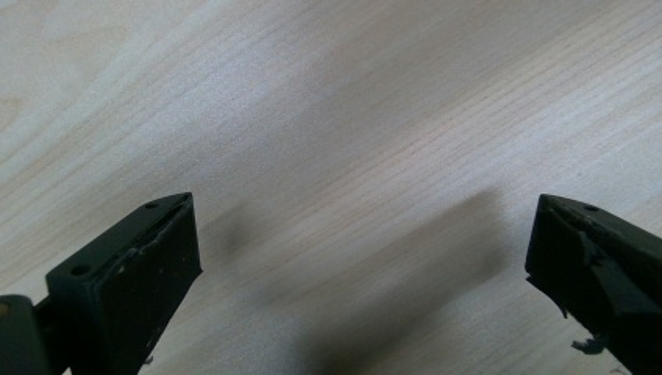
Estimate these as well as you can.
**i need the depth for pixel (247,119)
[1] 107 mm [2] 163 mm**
[1]

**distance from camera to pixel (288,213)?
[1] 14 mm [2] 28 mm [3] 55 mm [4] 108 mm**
[4]

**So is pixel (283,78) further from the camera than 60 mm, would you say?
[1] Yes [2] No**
[1]

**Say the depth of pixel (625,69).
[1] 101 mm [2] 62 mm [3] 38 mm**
[1]

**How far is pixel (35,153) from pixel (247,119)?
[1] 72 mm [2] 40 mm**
[1]

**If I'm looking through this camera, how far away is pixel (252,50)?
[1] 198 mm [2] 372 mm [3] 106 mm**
[3]

